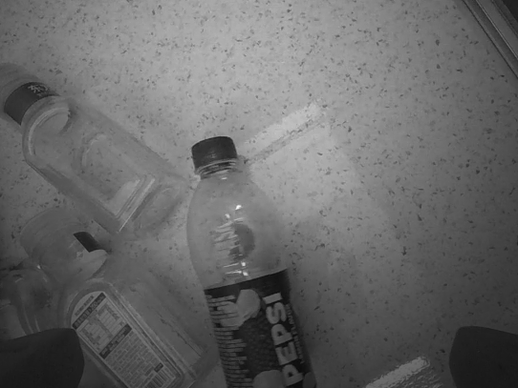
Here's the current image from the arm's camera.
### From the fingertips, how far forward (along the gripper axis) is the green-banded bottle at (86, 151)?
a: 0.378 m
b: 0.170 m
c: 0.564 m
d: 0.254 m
b

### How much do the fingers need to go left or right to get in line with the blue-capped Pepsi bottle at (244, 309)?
0.011 m left.

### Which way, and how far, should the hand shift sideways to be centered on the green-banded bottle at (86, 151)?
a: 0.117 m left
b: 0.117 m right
a

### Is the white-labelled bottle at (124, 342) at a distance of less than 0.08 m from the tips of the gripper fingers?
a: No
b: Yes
a

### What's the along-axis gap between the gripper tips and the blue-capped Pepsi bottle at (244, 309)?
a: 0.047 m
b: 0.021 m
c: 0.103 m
c

